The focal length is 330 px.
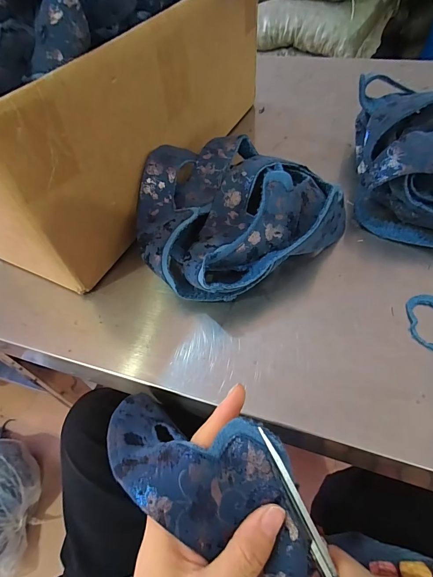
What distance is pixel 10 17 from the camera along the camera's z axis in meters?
0.284

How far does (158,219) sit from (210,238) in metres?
0.063

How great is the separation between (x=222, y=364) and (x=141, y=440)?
108 millimetres

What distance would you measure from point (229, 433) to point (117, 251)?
0.273 metres

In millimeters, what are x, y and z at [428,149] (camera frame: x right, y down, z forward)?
(239, -157, 370)

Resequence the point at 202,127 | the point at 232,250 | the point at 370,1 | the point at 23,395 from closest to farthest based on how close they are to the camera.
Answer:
the point at 232,250
the point at 202,127
the point at 23,395
the point at 370,1

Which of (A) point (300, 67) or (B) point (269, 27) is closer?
(A) point (300, 67)

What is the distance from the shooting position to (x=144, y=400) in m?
0.287

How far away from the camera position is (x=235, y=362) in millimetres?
315

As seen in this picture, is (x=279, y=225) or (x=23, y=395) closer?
(x=279, y=225)

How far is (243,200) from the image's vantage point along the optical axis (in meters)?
0.413

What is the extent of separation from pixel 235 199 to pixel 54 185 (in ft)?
0.687

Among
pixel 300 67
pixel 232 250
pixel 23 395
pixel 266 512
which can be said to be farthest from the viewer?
pixel 23 395

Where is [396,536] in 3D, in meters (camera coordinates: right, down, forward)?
(0.287, 0.396, 0.523)

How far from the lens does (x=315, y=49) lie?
203.2 cm

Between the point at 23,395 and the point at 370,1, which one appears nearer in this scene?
the point at 23,395

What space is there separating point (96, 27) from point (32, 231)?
0.713ft

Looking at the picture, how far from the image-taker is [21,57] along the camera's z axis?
0.272m

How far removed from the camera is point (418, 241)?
38.5 centimetres

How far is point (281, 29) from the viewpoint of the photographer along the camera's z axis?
2080 mm

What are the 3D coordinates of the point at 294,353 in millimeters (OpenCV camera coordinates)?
(75, 63, 315)

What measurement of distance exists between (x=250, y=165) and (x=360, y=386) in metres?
0.291

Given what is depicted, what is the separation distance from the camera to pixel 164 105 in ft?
1.256
